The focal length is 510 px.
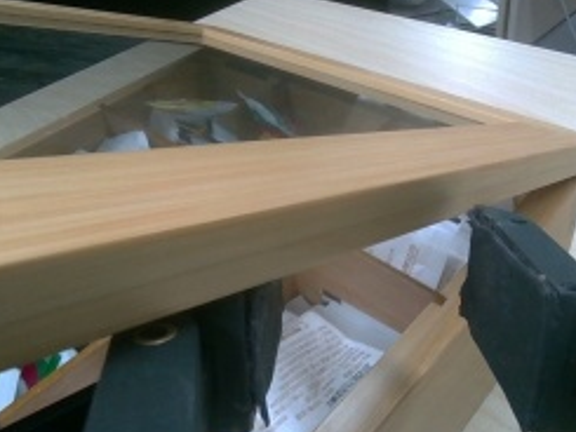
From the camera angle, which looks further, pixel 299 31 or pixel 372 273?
pixel 299 31

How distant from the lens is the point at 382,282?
16.7 cm

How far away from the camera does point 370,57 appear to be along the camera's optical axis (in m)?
0.429

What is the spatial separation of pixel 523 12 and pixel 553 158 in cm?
159.8

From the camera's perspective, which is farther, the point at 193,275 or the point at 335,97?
the point at 335,97

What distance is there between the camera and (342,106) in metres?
0.244

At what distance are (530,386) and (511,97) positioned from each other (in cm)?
32.2

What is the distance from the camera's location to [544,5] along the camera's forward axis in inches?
60.84

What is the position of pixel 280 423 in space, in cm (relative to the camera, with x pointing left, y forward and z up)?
(0.2, 15.5, -6.3)

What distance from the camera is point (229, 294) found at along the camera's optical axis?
2.91 inches

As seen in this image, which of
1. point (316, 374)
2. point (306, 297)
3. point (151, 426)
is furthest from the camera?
point (306, 297)

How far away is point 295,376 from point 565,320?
4.45 inches

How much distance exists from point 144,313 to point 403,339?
0.092m

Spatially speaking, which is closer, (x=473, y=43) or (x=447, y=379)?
(x=447, y=379)

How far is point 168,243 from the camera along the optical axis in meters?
0.063

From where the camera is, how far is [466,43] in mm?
422

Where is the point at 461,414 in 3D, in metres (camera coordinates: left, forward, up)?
(-0.062, 0.179, -0.071)

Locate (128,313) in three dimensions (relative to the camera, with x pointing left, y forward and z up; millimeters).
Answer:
(19, 63, -12)

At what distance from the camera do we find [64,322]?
0.192 ft

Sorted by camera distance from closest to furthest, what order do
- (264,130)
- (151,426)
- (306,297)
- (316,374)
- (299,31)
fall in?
(151,426) → (316,374) → (306,297) → (264,130) → (299,31)

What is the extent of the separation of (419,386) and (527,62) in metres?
0.338

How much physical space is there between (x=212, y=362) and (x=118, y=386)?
0.018m

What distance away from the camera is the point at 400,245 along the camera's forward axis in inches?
7.72
